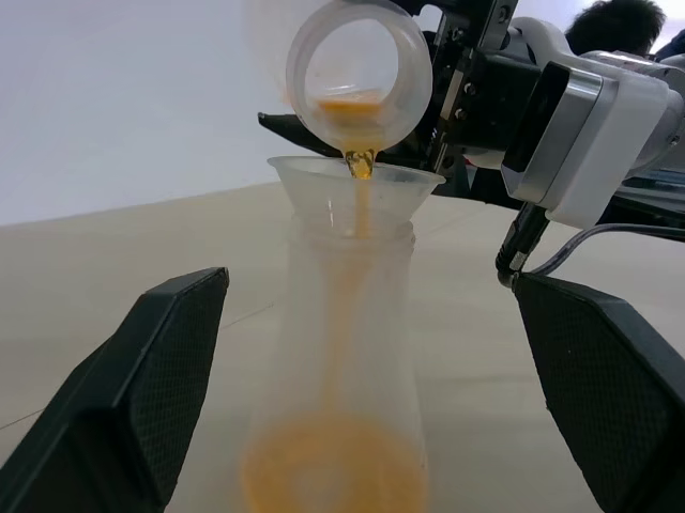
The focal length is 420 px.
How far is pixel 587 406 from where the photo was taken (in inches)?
2.81

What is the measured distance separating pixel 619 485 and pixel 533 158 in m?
0.100

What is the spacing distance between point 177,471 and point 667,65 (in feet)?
0.698

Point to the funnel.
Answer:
(353, 181)

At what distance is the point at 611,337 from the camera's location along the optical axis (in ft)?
0.222

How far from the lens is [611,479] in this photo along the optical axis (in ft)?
0.216

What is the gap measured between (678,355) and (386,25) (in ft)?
0.424

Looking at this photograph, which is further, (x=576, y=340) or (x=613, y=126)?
(x=613, y=126)

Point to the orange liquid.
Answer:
[331, 477]

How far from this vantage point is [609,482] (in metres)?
0.066

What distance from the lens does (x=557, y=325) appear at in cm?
8.3

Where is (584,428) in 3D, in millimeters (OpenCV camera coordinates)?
(42, 30, 72)

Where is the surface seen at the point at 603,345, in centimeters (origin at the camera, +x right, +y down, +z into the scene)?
(4.3, 1.5, 6.9)

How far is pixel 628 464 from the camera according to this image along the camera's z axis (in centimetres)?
6.2

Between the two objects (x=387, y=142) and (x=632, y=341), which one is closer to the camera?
(x=632, y=341)

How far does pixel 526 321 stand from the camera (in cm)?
9.7

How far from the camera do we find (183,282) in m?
0.084

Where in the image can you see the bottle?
(343, 374)
